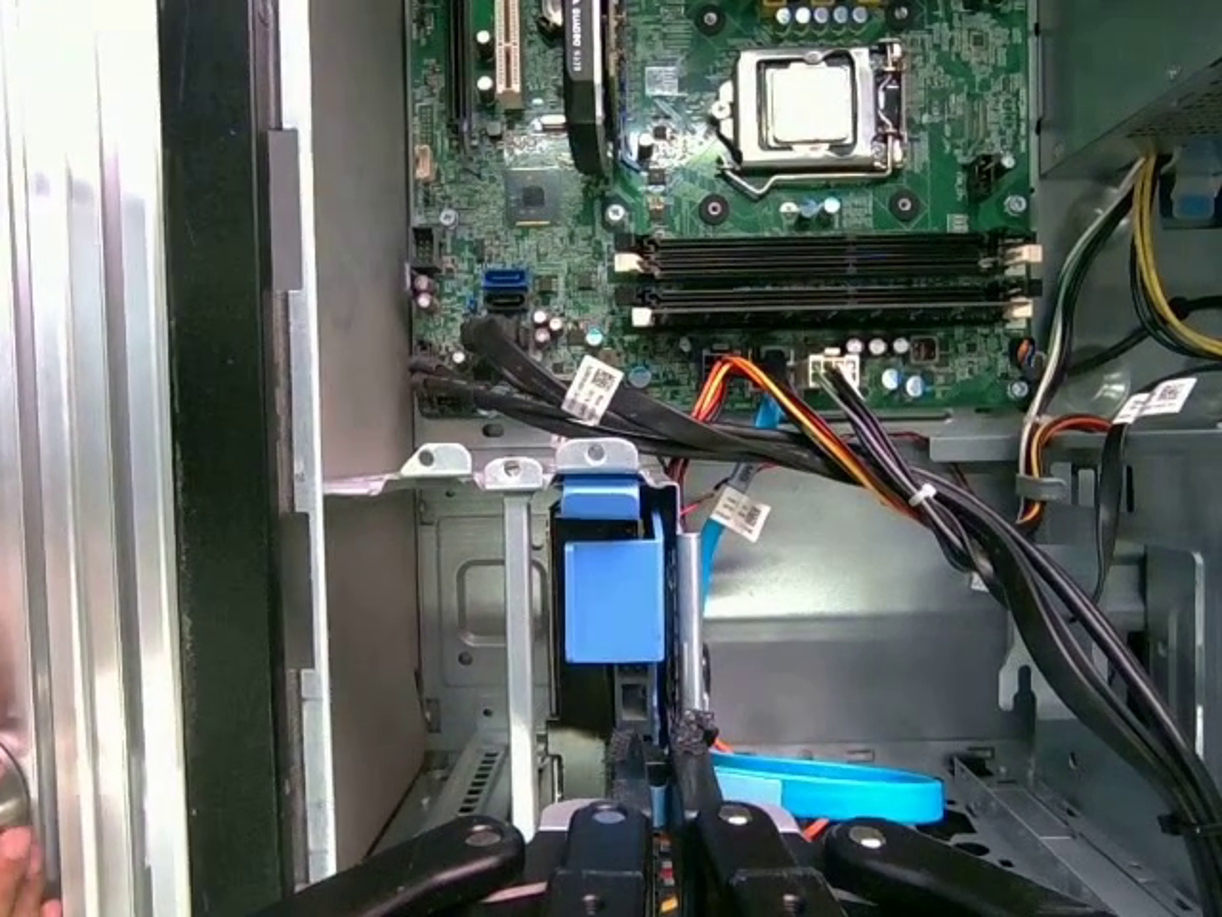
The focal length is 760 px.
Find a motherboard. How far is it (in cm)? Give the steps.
Location: (669, 186)
Endpoints: (411, 205), (1030, 205)
Span in pixels = 1030 − 411 = 619 px
True span ≈ 24.5 cm
Depth = focal length × true span ÷ span in pixels = 760 × 24.5 ÷ 619 = 30.1 cm
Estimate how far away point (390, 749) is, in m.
0.260
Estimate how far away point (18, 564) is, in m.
0.323
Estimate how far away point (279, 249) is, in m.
0.148
